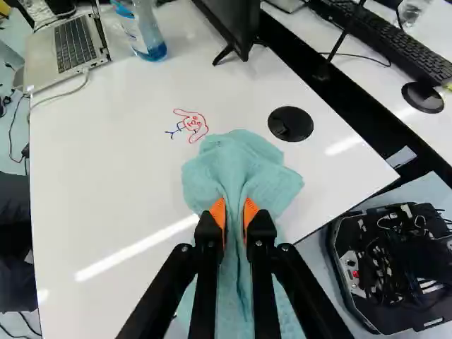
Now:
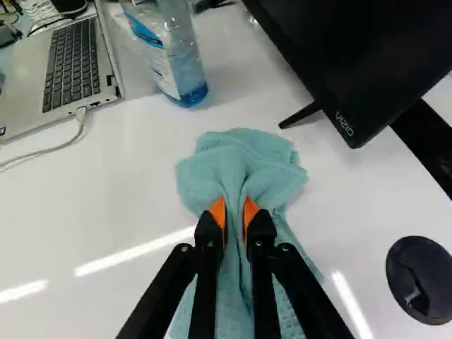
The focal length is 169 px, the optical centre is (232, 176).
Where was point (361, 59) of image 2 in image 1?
[232, 9]
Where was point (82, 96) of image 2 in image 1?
[85, 61]
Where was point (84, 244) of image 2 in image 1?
[97, 133]
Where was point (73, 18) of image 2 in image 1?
[68, 18]
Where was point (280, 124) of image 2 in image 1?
[213, 63]
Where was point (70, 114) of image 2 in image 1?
[78, 72]
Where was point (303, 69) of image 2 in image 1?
[219, 26]
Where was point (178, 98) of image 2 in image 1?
[147, 53]
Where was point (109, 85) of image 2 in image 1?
[101, 53]
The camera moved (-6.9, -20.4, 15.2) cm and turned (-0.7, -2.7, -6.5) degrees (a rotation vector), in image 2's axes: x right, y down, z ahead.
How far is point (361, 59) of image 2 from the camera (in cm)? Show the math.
In image 1: (232, 9)
Lens distortion: small
With the camera's turn undone = (232, 9) rotated by (0.7, 2.7, 6.5) degrees = (259, 6)
Disparity in x = 259 − 361 = -102 px
Pixels from centre = 259 − 232 = 27 px
Depth = (focal length × move right − pixels from centre × move ahead) / disparity = (169 × (-6.9) − 27 × 15.2) / (-102) = (-1166.1 − 410.4) / (-102) = -1576.5 / (-102) = 15.5 cm
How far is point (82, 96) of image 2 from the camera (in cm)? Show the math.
In image 1: (85, 61)
Lens distortion: too large to triangulate
Estimated depth ≈ 27.7 cm
